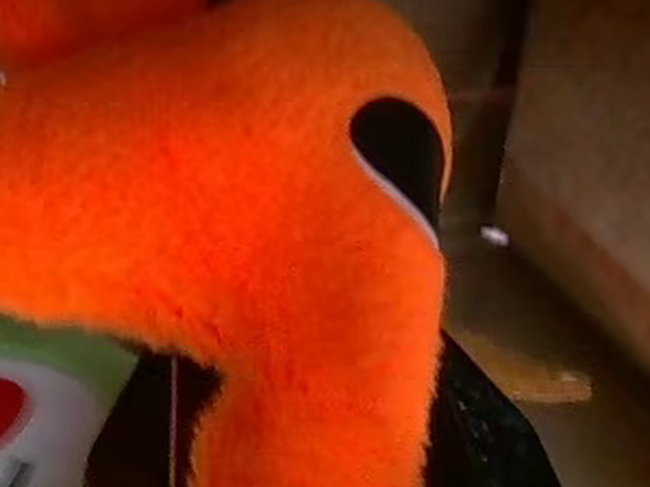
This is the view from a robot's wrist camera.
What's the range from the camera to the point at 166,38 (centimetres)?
Roughly 7.5 cm.
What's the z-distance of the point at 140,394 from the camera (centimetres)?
Around 8.1 cm.
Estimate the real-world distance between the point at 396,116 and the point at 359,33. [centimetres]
roughly 0.8 cm
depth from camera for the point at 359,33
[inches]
I'd estimate 3.1 in.
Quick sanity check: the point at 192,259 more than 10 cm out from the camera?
No.
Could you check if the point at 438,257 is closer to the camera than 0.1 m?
Yes.
